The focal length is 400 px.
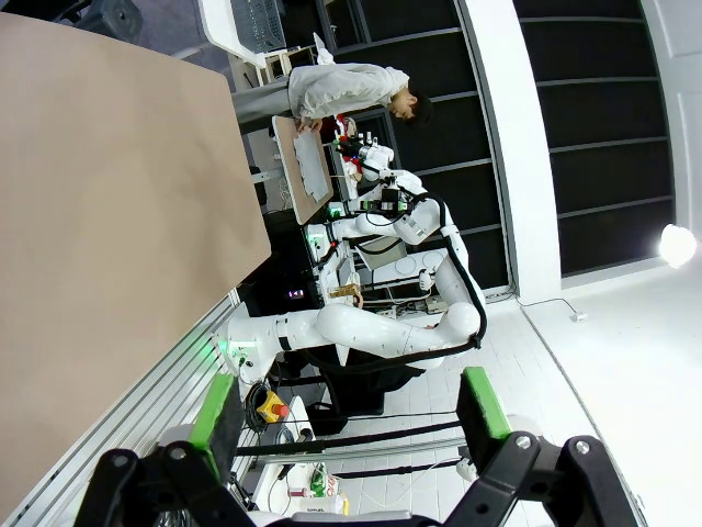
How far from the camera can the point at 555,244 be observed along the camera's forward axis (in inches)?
181.47

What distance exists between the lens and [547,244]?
15.159ft

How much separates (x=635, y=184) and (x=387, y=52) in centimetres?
370.4

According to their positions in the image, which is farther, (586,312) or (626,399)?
(586,312)

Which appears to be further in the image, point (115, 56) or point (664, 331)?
point (664, 331)

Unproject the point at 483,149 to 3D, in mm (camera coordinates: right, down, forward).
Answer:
(1660, -1517, 4584)

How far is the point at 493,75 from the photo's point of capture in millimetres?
4033

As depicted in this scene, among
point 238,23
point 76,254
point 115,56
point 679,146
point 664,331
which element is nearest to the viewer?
point 76,254

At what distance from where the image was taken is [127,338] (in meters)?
0.552

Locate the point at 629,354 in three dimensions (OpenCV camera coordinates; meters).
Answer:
(2.845, 0.828, 3.284)

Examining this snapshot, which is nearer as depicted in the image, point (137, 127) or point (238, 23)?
point (137, 127)

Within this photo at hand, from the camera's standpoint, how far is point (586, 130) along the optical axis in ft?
13.594

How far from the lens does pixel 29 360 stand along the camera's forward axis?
35.6 cm

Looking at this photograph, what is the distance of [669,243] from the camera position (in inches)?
141.88

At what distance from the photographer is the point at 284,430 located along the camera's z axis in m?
1.247

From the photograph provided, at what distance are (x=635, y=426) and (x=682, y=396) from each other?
2.019 ft

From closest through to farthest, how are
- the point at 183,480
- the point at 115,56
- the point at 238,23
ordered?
the point at 183,480 < the point at 115,56 < the point at 238,23

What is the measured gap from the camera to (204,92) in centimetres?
94.0

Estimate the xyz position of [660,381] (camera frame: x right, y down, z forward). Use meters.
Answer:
(2.889, 1.009, 2.778)

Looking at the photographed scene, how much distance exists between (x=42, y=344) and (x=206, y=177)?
24.06 inches

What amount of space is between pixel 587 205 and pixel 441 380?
117.00 inches

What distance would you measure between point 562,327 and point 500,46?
10.968 feet

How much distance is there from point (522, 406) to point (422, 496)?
136.8 centimetres
